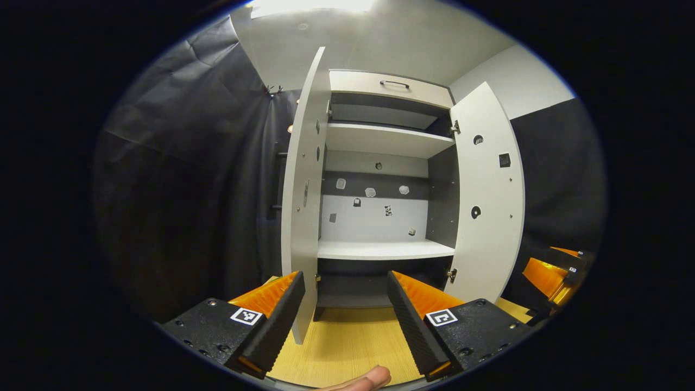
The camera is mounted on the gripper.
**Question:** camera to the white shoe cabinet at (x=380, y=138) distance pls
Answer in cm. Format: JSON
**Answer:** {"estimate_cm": 27.5}

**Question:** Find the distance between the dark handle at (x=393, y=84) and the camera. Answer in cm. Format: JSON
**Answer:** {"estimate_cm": 23.8}

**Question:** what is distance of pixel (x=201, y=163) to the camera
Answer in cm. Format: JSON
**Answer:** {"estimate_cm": 24.4}

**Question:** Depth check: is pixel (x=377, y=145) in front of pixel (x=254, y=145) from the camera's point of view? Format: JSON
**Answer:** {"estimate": true}

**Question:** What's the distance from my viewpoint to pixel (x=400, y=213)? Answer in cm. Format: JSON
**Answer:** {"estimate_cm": 35.7}

